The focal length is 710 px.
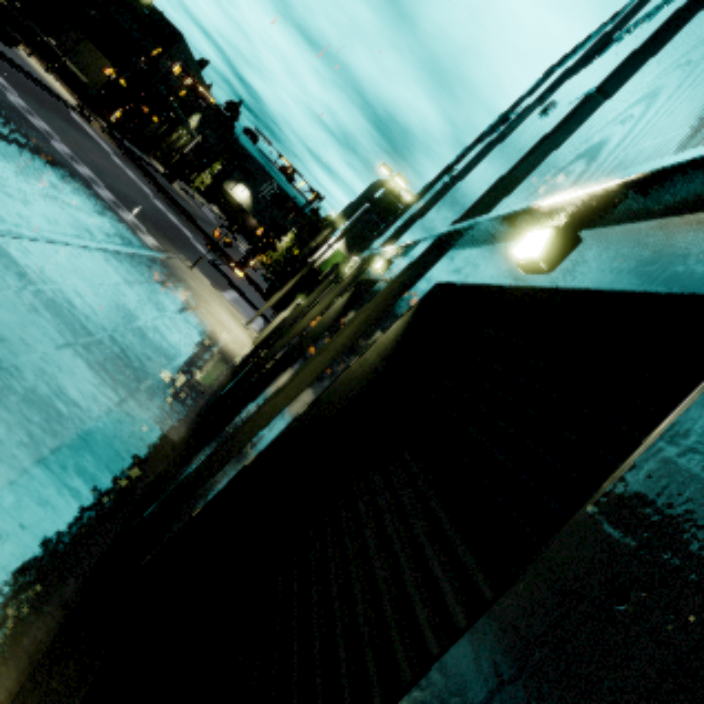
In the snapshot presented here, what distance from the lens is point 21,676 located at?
18.3 ft

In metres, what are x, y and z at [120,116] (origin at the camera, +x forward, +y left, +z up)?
(62.21, 20.96, 21.85)

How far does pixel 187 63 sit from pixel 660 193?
74.4m

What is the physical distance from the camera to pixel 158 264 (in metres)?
25.8

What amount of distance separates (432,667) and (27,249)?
44.9 feet

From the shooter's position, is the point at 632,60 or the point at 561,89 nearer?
the point at 632,60

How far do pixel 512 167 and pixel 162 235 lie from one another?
31.1 meters

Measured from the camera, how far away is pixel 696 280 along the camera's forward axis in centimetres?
246

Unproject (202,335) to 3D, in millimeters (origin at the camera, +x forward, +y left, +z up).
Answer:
(22306, 4633, 734)

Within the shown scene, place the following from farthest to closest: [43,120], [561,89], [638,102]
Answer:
[43,120] → [561,89] → [638,102]

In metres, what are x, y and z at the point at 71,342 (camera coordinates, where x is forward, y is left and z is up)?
(11.82, 4.59, 0.28)

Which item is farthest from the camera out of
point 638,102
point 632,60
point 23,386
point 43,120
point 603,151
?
point 43,120

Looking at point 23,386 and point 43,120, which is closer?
point 23,386

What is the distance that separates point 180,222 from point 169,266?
85.1 feet

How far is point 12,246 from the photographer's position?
12.9 m

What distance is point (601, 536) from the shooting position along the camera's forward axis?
1795 mm

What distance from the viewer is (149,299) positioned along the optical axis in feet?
64.4

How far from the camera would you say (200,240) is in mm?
54948

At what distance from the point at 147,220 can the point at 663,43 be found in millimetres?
31728

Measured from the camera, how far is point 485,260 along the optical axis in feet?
19.0

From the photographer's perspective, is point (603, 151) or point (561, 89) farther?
point (561, 89)

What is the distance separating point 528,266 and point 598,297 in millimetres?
1038

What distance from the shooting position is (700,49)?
584cm
